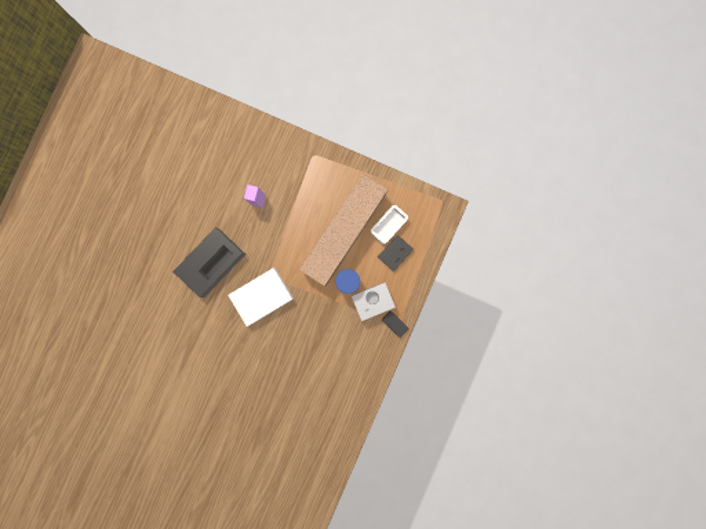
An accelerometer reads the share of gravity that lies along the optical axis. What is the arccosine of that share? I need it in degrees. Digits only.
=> 2
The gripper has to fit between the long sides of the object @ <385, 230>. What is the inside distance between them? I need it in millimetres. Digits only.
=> 31
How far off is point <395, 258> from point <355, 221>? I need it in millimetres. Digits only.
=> 127
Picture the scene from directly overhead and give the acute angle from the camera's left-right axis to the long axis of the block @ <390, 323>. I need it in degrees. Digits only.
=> 44
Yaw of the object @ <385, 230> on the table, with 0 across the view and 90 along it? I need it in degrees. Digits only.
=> 48
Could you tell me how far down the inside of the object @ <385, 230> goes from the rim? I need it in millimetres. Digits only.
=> 23
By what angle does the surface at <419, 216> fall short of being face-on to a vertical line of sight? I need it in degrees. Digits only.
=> 0
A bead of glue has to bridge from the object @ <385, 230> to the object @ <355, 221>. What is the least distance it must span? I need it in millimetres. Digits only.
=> 14
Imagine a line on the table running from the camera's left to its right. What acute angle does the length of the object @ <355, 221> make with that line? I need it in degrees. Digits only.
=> 57
